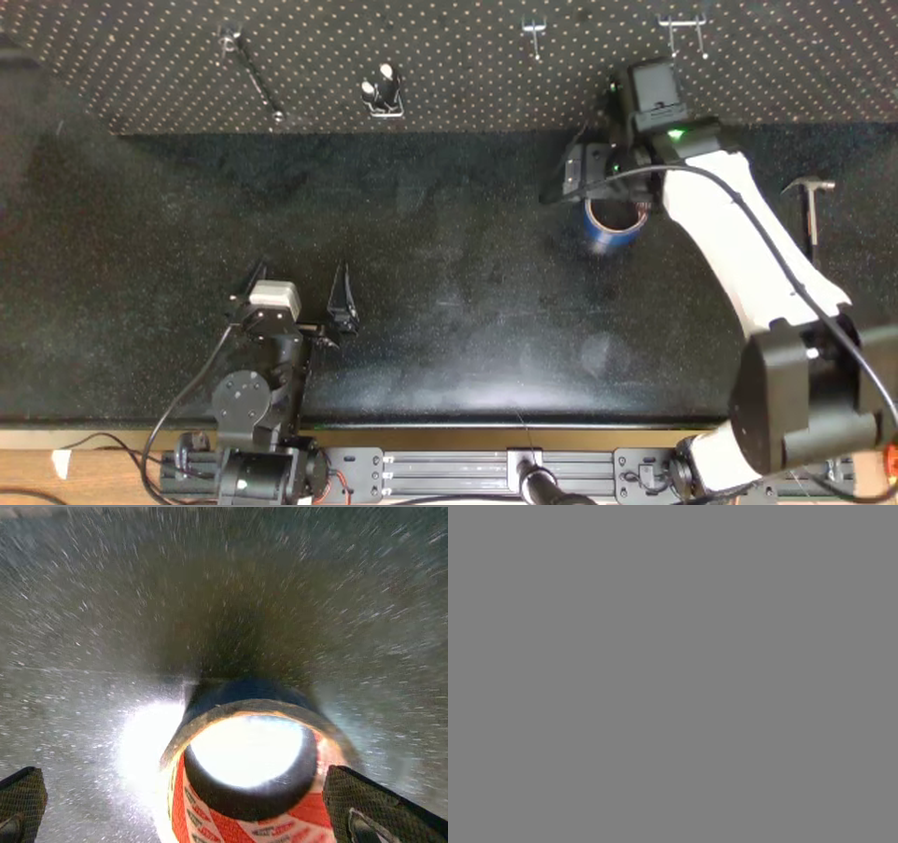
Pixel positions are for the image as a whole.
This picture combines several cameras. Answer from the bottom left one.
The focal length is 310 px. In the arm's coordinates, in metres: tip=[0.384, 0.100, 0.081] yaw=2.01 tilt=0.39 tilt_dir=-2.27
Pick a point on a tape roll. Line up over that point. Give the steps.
Tape roll: pixel (254, 763)
Spot straight below the gripper: (196, 746)
Error right in the image ≈ 0.026 m
Error up in the image ≈ -0.027 m
Image right, in the arm's axes = (cos(yaw), sin(yaw)) = (cos(2.01), sin(2.01)) = (-0.425, 0.905)
Image up, in the arm's axes = (-sin(yaw), cos(yaw)) = (-0.905, -0.425)
Move = error right × image right + error up × image up = 0.026 × (-0.425, 0.905) + (-0.027) × (-0.905, -0.425) = (0.013, 0.035) m
Target = tip + move = (0.384, 0.100) + (0.013, 0.035) = (0.397, 0.135) m
Length of the move = √(0.013² + 0.035²) = 0.037 m
Lined up before the move (within 0.02 m)? 0.037 ≥ 0.02, so no
